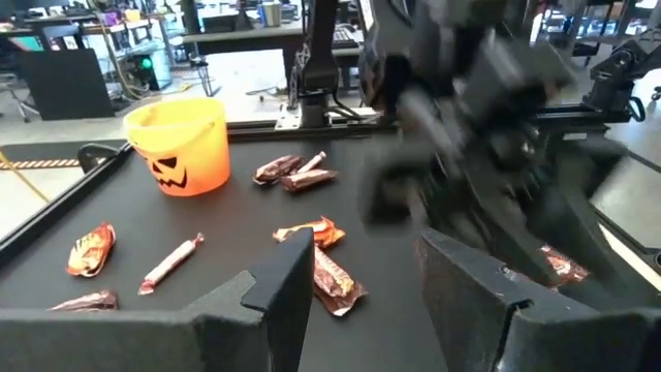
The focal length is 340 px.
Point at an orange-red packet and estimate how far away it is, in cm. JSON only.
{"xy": [93, 247], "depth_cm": 38.3}
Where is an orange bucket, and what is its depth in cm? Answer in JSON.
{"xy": [176, 128], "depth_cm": 44.4}
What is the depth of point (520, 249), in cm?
17.4
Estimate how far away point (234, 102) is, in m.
3.62
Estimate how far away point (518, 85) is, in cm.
18.5
